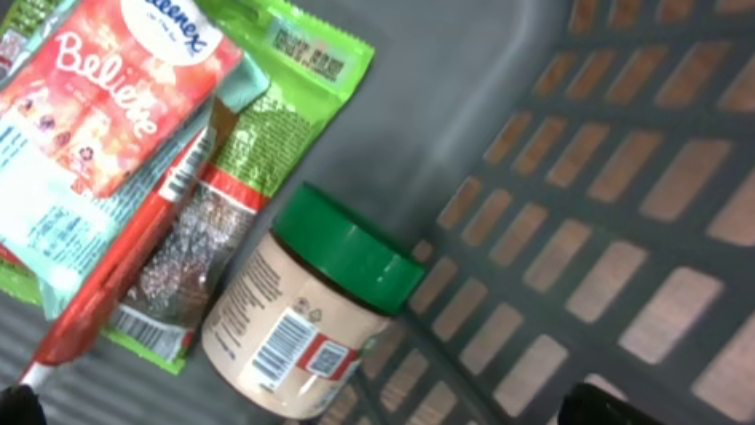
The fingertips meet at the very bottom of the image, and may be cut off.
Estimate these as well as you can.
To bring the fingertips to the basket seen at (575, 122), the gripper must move 102 millimeters to the right, 23 millimeters up and 120 millimeters forward.
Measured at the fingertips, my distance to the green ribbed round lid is 103 millimeters.
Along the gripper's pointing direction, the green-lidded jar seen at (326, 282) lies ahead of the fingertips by 95 millimeters.
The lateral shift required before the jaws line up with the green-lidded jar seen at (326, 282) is 9 millimeters to the right.
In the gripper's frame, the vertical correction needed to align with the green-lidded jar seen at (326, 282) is 32 millimeters down.
